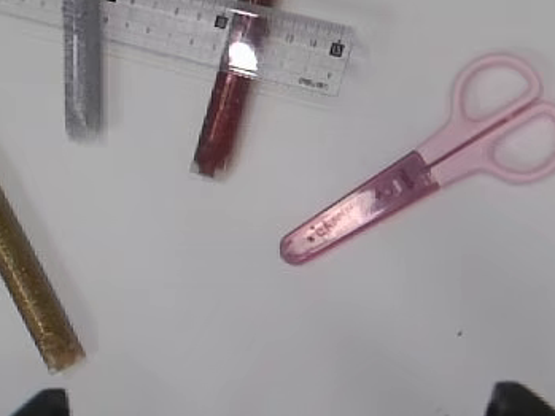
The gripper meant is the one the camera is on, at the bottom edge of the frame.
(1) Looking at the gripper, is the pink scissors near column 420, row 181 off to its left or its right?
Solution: For alignment with the pink scissors near column 420, row 181, the direction of travel is right.
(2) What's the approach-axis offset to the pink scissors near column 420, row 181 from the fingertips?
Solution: In the pointing direction, the distance still to close between the jaws and the pink scissors near column 420, row 181 is 0.192 m.
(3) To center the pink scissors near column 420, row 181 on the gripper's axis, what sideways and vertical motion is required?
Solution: To center the pink scissors near column 420, row 181 on the tool axis, the gripper moves 0.062 m to the right and 0.032 m down.
